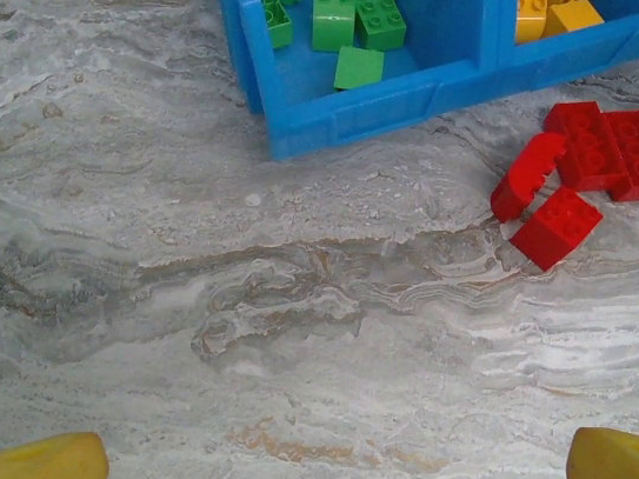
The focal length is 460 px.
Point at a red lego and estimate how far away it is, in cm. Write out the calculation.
Position in the image: (517, 188)
Edges: (498, 217), (557, 133)
Apparent size = sqrt((557 - 498)^2 + (217 - 133)^2) = 103 px
Real size ≈ 6.7 cm
Depth = focal length * real size / apparent size = 460 * 6.7 / 103 = 29.9 cm
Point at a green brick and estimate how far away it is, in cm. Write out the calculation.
Position in the image: (381, 26)
Edges: (357, 25), (405, 25)
Apparent size = 405 - 357 = 48 px
Real size ≈ 3.7 cm
Depth = focal length * real size / apparent size = 460 * 3.7 / 48 = 35.5 cm
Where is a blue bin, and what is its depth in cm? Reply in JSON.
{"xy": [459, 59], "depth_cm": 31.4}
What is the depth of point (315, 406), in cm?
26.9
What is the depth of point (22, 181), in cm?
31.4
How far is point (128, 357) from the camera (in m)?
0.275
